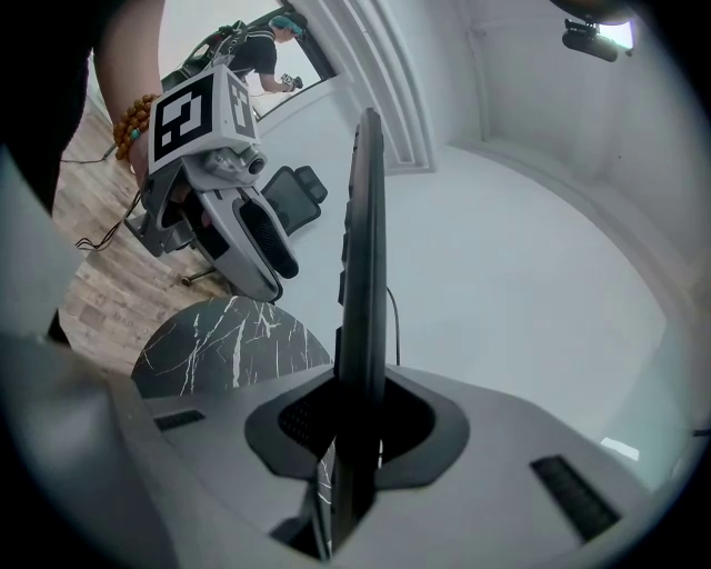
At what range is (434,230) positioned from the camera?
975mm

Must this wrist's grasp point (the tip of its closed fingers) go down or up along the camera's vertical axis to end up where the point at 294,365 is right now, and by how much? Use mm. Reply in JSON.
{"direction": "down", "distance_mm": 253}

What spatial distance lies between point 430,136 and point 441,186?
1.388 ft

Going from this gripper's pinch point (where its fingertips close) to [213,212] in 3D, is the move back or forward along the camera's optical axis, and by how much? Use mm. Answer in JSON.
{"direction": "back", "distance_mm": 19}

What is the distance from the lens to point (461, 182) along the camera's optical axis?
1.066m

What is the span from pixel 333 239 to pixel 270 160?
979 millimetres

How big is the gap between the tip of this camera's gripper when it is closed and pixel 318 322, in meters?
0.971

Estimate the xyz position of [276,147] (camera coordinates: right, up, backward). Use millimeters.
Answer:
(-745, 1211, -1161)

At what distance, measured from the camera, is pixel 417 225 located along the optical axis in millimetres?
1059

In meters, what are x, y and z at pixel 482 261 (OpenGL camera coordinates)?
(0.643, 0.110, -0.756)

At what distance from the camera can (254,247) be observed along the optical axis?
11.8 centimetres

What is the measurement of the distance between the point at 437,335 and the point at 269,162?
6.138 ft

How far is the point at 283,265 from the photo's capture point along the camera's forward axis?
7.08 inches

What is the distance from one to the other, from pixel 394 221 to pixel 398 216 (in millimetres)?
59

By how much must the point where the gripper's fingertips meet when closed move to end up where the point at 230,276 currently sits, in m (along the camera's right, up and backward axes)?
(-0.092, 0.058, -0.003)

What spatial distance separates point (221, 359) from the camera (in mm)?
332

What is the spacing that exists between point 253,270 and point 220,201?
0.059 metres

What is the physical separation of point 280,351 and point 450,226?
1.114 m

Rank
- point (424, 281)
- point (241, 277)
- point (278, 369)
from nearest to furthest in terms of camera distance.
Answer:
point (241, 277) → point (278, 369) → point (424, 281)

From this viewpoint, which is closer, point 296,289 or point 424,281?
point 424,281

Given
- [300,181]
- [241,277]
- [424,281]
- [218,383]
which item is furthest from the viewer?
[300,181]

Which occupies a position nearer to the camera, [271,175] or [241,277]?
[241,277]

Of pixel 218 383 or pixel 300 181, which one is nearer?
pixel 218 383

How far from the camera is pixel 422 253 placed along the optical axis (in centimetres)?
94.0

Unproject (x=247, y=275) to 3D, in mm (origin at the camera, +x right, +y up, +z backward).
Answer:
(-84, 6, -112)

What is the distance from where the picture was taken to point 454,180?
3.628ft

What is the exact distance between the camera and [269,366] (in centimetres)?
46.0
